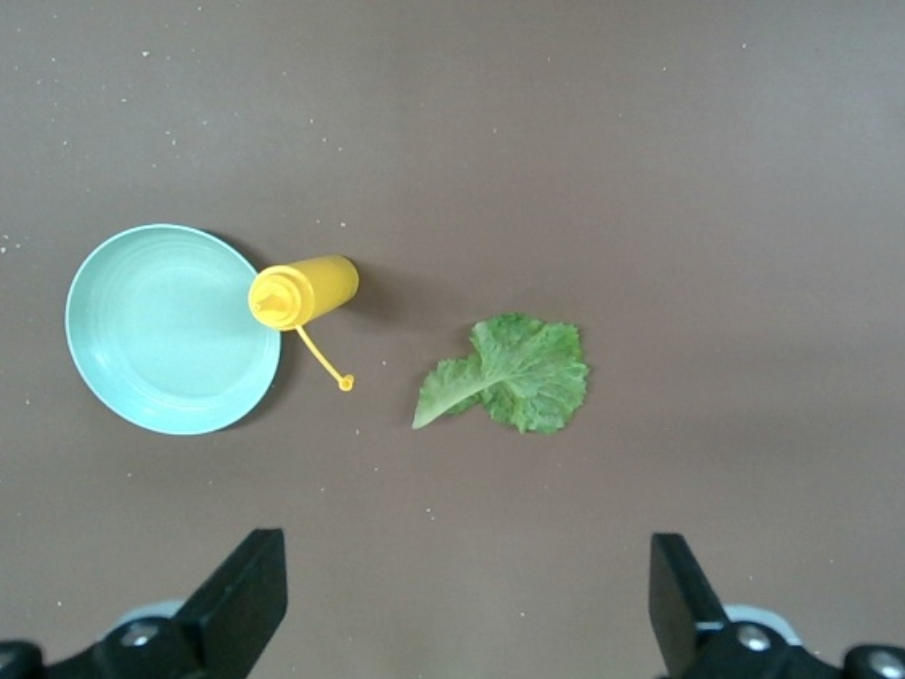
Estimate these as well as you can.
To make the centring error on the yellow squeeze bottle at (288, 295) worse, should the camera be rotated left or right?
=> right
If the leaf at (528, 370) were nudged slightly to the right in the image, would the gap between it and the yellow squeeze bottle at (288, 295) in the photo shrink?
=> no
